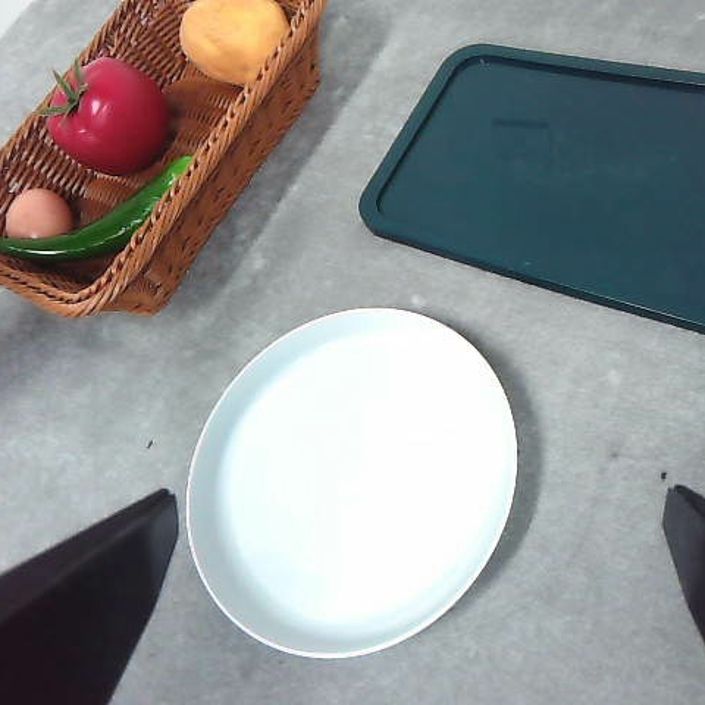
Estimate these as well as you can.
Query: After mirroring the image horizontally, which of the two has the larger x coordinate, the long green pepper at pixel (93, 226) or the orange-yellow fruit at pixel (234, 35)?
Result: the long green pepper
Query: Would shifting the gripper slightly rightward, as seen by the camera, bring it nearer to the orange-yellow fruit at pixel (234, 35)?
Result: no
